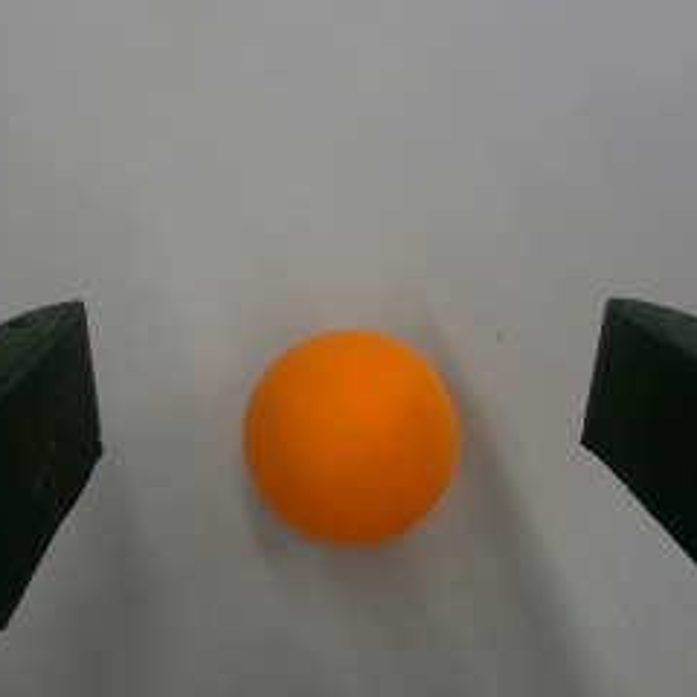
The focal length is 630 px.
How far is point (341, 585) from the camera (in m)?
0.134
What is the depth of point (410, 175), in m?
0.154
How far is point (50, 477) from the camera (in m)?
0.084
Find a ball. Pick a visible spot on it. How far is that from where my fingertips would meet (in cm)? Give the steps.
Where the fingertips would meet: at (348, 384), depth ≈ 11.2 cm
Ball: at (347, 437), depth ≈ 11.0 cm
Ahead = object depth - fingertip depth = 11.0 - 11.2 = -0.2 cm
Right of the fingertips ≈ 0.0 cm
Down from the fingertips ≈ 0.9 cm
Straight-line distance = √(ahead² + right² + down²) = √((-0.2)² + 0.0² + 0.9²) = 0.9 cm
